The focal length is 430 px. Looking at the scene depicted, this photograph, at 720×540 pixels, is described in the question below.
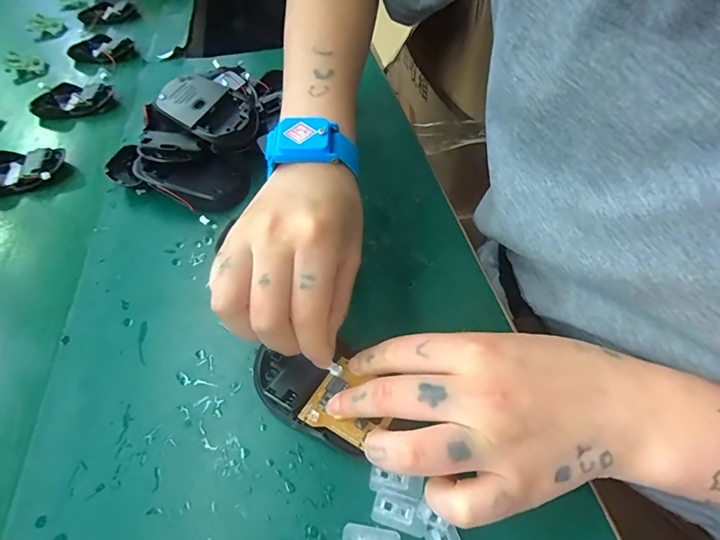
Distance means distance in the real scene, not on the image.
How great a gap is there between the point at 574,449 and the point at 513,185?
0.528ft

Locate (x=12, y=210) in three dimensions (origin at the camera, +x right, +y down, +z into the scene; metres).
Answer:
(-0.323, -0.056, 0.395)

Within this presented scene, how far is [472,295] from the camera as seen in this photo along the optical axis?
0.979ft

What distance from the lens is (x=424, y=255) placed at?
0.326 m

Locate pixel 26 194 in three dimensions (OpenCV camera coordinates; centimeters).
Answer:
(-31.7, -7.2, 40.5)

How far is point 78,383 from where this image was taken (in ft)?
0.880

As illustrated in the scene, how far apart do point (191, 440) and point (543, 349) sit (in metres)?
0.196

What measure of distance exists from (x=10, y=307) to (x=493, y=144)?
457 mm

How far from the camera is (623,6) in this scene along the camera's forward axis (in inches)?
6.73

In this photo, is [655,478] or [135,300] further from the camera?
[135,300]

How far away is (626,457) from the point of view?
0.610ft

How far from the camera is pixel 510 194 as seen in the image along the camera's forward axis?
0.910ft

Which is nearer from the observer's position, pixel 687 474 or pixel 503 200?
pixel 687 474

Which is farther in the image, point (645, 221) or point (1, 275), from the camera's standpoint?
point (1, 275)

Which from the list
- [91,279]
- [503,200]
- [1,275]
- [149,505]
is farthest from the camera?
[1,275]

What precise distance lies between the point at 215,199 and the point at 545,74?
0.263 meters

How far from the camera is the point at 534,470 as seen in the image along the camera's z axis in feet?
0.592

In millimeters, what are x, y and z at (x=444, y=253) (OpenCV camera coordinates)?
(65, -13, 327)

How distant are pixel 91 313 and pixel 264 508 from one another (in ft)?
0.625

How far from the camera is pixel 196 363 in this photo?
27.5cm

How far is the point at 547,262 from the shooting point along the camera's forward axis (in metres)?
0.258

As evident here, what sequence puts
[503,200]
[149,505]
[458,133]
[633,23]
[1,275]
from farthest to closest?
[458,133] > [1,275] > [503,200] > [149,505] > [633,23]

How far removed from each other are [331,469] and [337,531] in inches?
1.12
